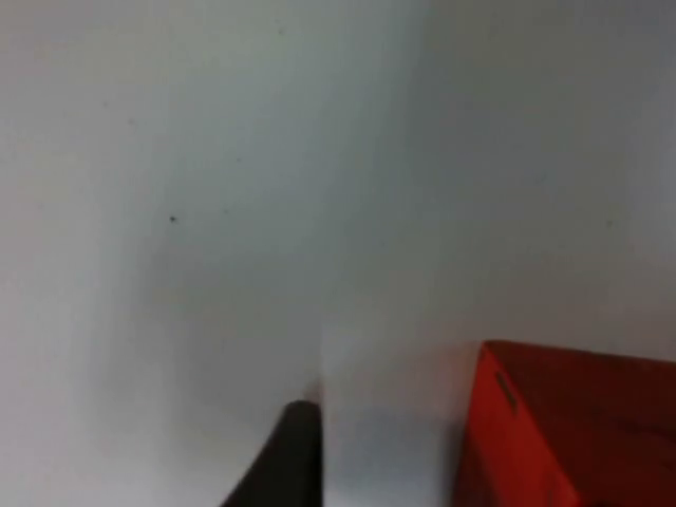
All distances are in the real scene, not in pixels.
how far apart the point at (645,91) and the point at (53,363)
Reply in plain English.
The point at (53,363) lies at a distance from the point at (645,91) of about 114 mm.
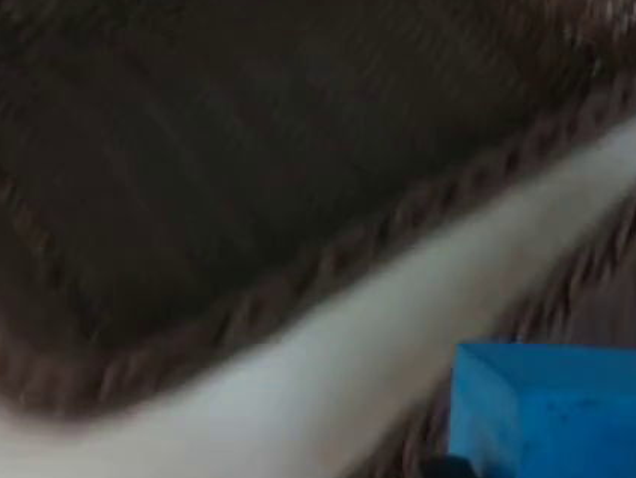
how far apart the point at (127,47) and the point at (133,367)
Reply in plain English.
The point at (133,367) lies at a distance from the point at (127,47) of about 159 mm.
